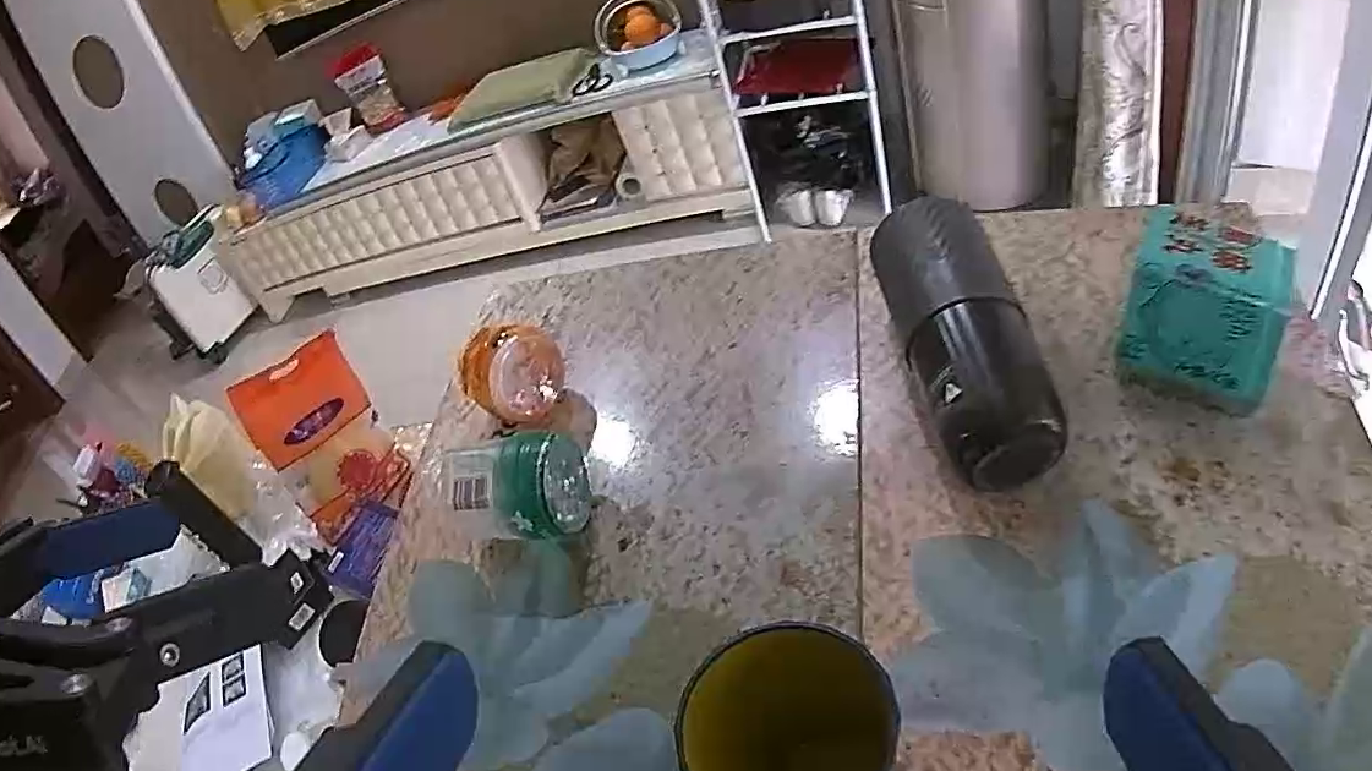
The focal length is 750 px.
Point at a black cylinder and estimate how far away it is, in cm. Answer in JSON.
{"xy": [994, 411], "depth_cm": 32.4}
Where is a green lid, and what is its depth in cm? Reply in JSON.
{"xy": [539, 466], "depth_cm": 36.1}
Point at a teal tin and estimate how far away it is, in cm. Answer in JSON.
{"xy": [1204, 318], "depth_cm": 31.3}
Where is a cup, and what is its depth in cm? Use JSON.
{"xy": [790, 721], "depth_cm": 28.0}
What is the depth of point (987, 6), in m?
1.185
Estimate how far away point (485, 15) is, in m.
1.539
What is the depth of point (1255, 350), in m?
0.303
